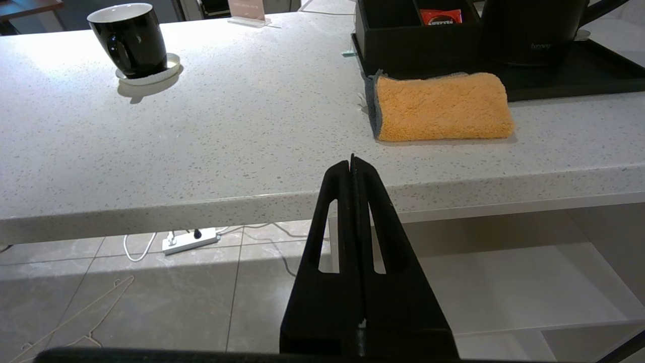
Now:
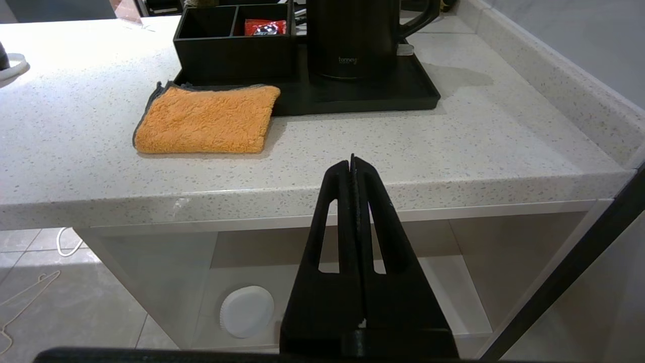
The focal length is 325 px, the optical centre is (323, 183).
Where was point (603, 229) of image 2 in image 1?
out of view
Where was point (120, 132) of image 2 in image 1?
[338, 123]
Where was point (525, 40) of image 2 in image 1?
out of view
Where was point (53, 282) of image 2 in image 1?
[128, 287]
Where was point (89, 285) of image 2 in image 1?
[166, 289]
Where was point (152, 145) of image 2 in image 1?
[399, 133]
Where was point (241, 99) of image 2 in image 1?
[468, 85]
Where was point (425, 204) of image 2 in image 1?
out of view
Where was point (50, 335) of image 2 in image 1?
[137, 339]
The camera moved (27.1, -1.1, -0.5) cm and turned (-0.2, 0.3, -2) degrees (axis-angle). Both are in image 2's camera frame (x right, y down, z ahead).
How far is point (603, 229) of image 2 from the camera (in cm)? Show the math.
In image 1: out of view, so can't triangulate
Estimated depth ~ 36.8 cm
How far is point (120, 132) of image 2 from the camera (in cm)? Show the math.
In image 1: (338, 123)
Lens distortion: small
Without the rotation = (338, 123) rotated by (0.2, -0.3, 2) degrees = (338, 122)
Disparity in x = 338 - 120 = 218 px
Pixels from centre = 338 - 323 = 15 px
Depth = (focal length * move right - pixels from centre * move ahead) / disparity = (325 * 27.1 - 15 * (-0.5)) / 218 = (8807.5 - (-7.5)) / 218 = 8815 / 218 = 40.4 cm
